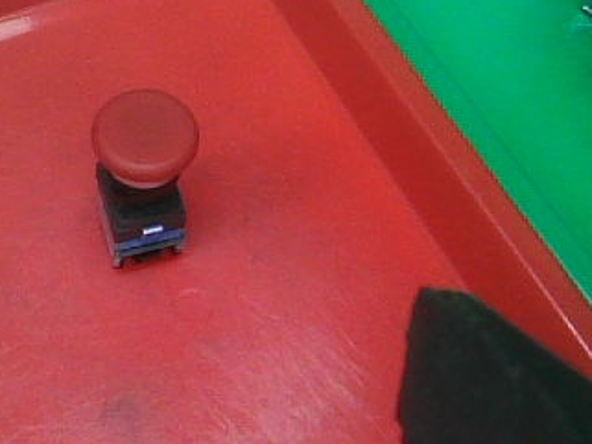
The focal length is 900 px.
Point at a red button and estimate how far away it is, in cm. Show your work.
Pixel: (144, 131)
Endpoints: (93, 139), (198, 139)
Apparent size = 198 − 93 = 105 px
Actual size ≈ 3.7 cm
Depth = focal length × actual size / apparent size = 900 × 3.7 / 105 = 31.7 cm
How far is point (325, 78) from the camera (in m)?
0.425
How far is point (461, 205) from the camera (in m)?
0.367
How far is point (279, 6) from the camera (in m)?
0.446
